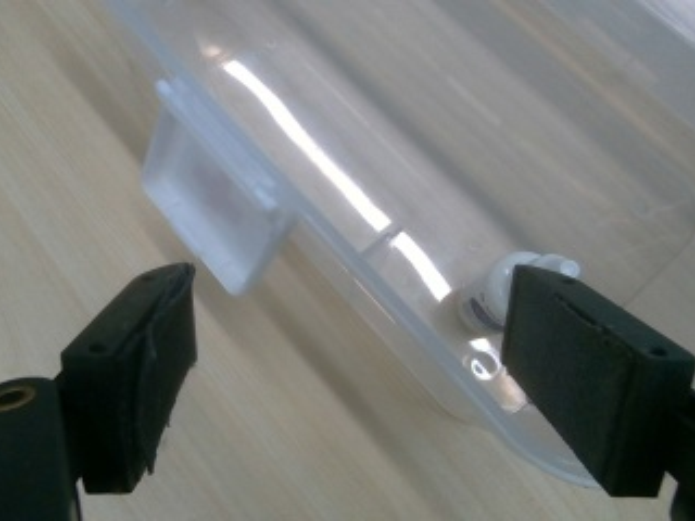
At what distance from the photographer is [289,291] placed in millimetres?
239

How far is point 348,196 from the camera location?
0.250 meters

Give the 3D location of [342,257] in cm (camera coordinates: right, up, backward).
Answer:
(-0.3, 0.2, -24.4)

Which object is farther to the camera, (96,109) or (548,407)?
(96,109)

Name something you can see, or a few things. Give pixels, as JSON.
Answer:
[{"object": "clear box", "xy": [498, 142]}]

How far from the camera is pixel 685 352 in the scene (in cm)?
7.1

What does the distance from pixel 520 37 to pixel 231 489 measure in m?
0.284

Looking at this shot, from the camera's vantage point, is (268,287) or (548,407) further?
(268,287)

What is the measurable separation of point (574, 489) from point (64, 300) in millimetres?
265

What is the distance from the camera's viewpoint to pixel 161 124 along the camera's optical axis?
0.557 feet

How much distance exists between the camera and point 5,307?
232mm

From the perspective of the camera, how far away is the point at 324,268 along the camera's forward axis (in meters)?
0.242

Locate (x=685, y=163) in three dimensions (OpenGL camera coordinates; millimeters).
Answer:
(174, 50, -260)

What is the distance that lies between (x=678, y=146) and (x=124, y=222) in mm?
295

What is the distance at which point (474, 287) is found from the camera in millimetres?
219

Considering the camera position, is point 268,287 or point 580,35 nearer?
point 268,287

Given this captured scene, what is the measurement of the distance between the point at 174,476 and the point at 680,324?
25.4 centimetres

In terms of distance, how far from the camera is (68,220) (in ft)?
0.799
